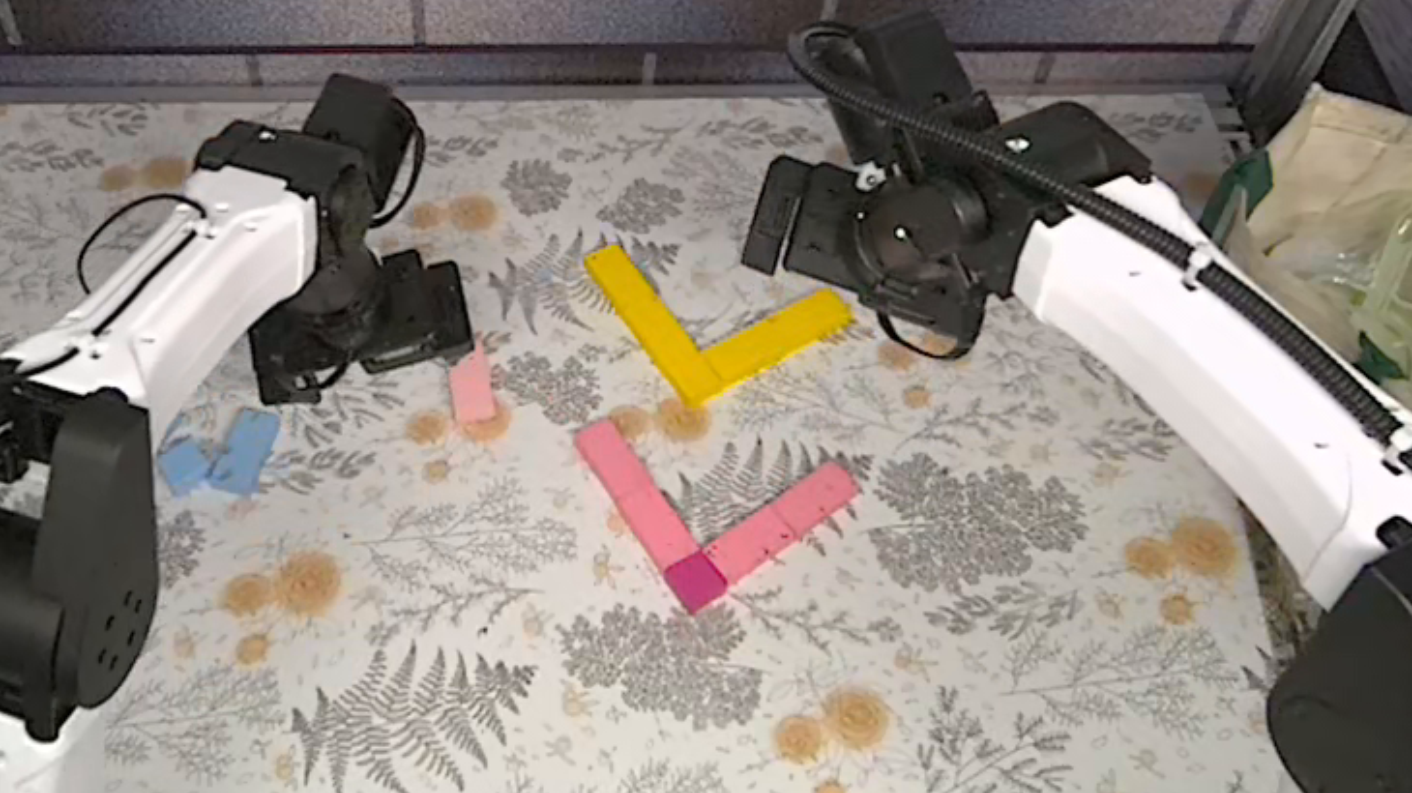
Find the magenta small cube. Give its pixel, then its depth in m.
(697, 579), 0.943 m
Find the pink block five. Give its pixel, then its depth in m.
(602, 445), 1.015 m
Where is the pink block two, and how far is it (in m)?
(739, 548), 0.952 m
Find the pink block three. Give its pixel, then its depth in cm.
(662, 527), 96.8 cm
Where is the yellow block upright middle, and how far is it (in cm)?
(689, 370), 105.3 cm
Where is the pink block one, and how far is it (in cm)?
(834, 482), 98.8 cm
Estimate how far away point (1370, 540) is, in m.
0.476
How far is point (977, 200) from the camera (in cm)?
60.5
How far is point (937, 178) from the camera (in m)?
0.614
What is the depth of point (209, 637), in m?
0.927
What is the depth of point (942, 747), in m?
0.879
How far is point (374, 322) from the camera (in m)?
0.839
